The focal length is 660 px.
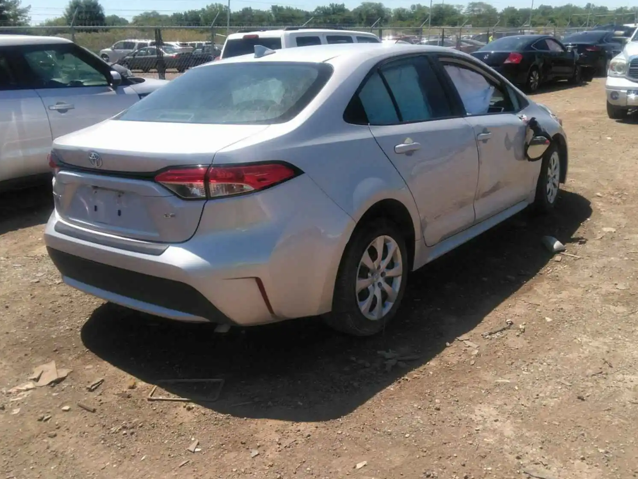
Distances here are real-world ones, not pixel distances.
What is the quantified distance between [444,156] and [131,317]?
2261 millimetres

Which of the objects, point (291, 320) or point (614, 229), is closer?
point (291, 320)

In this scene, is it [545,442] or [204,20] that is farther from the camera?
[204,20]

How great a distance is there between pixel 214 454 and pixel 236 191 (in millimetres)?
1193

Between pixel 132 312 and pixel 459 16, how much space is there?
1441 inches

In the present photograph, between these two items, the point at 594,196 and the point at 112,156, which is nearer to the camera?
the point at 112,156

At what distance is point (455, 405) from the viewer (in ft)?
10.6

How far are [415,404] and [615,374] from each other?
3.64 feet

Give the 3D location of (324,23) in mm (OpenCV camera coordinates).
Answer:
(196, -8394, 25561)

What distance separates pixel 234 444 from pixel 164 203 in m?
1.17

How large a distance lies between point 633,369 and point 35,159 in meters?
5.61

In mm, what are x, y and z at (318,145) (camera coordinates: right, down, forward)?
(-5, -482, 3371)

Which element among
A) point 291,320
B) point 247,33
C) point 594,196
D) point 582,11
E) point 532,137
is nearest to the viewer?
point 291,320

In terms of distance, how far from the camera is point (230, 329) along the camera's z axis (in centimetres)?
402

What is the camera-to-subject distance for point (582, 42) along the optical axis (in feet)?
64.4

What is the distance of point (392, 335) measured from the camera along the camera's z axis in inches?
155

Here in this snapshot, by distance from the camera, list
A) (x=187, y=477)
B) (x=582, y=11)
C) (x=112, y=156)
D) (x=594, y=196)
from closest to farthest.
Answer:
1. (x=187, y=477)
2. (x=112, y=156)
3. (x=594, y=196)
4. (x=582, y=11)

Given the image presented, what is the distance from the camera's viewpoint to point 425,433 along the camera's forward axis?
3025 mm

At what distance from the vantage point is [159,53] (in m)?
15.2

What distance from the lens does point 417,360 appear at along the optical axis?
3.66 m

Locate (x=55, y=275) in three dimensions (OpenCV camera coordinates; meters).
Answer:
(-2.00, 0.27, 4.94)

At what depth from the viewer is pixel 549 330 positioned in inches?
157

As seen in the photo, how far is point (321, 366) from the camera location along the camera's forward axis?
11.8 ft
